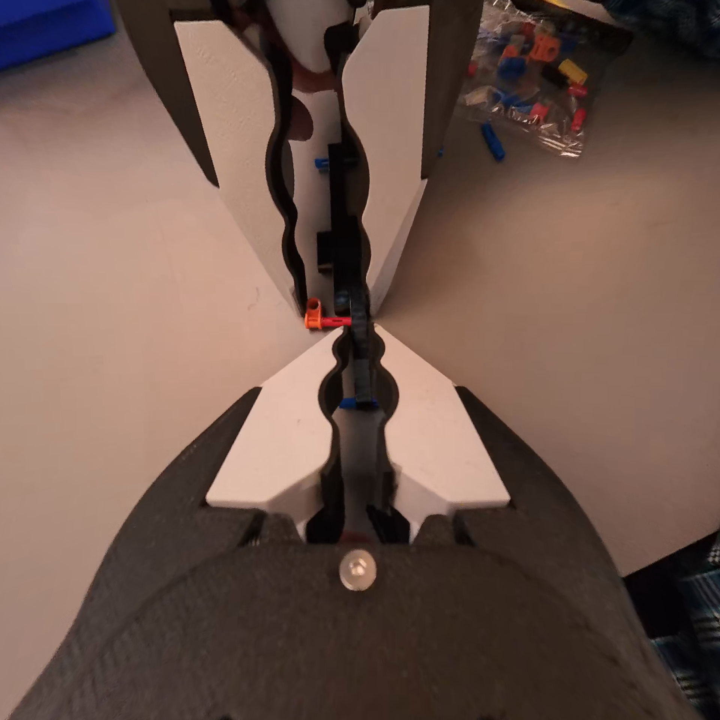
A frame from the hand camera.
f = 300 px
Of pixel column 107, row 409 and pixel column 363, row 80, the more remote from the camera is pixel column 107, row 409.
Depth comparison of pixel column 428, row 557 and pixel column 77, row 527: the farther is pixel column 77, row 527.
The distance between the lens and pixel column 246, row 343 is 15.6 centimetres.
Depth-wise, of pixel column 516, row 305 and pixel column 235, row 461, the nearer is pixel column 235, row 461.
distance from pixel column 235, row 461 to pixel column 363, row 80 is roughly 10.9 centimetres
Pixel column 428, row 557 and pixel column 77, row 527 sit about 17.5 centimetres from each other.
